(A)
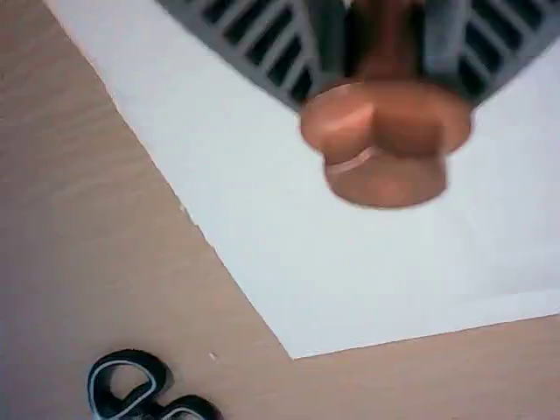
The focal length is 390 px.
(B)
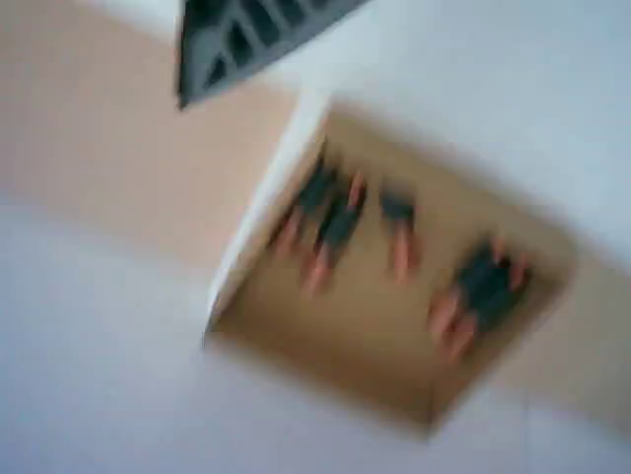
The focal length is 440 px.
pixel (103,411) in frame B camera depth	40.8 cm
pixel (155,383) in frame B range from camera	43.5 cm
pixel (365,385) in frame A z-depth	25.2 cm
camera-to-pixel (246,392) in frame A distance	25.1 cm
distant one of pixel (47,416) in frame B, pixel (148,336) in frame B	Pixel (148,336) in frame B
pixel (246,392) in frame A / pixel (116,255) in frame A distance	11.9 cm
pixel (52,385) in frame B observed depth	41.4 cm
